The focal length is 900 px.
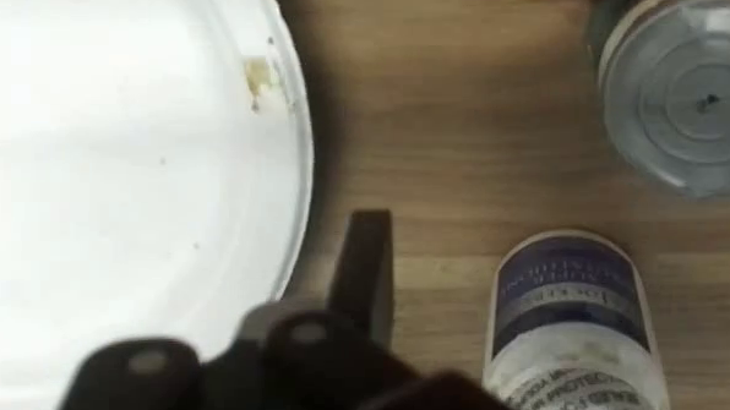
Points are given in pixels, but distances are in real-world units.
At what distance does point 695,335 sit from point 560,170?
0.07 meters

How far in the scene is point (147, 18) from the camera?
0.861ft

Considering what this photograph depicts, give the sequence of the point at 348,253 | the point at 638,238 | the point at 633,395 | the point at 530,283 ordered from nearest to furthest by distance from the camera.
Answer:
the point at 348,253 < the point at 633,395 < the point at 530,283 < the point at 638,238

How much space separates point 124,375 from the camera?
0.11 metres

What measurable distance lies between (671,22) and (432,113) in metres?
0.09

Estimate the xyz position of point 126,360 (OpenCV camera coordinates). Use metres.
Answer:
(-0.027, 0.018, 0.111)

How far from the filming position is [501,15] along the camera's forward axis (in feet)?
0.81

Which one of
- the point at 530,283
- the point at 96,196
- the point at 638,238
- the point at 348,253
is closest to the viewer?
the point at 348,253

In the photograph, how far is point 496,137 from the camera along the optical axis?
0.855 feet

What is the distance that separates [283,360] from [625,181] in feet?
0.56

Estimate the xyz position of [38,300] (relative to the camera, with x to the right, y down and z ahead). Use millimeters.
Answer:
(-104, 30, 307)

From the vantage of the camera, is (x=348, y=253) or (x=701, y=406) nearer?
(x=348, y=253)

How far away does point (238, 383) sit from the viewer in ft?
0.38

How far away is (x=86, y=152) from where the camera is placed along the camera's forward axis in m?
0.28

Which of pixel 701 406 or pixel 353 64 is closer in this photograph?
pixel 353 64

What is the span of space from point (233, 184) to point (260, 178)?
1.6 centimetres

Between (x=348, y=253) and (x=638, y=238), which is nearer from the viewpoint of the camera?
(x=348, y=253)

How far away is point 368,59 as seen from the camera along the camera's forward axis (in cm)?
25.8

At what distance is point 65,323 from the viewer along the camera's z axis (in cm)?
30.7

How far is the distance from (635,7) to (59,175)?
184mm

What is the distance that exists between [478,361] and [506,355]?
0.237 ft

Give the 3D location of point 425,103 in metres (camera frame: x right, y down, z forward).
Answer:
(0.018, -0.030, 0.260)

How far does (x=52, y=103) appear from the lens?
0.917 feet
